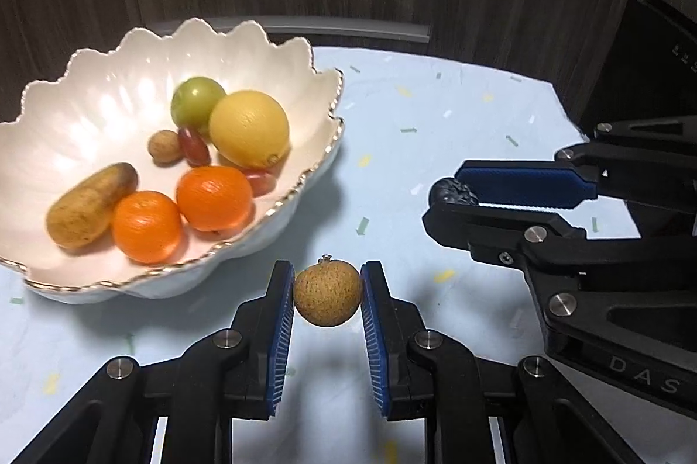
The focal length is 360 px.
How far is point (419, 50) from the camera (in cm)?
66.2
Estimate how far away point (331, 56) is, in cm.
40.2
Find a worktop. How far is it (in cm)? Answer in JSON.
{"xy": [449, 111], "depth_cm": 33.6}
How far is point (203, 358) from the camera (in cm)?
7.0
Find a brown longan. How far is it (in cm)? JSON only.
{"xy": [327, 293], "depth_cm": 10.6}
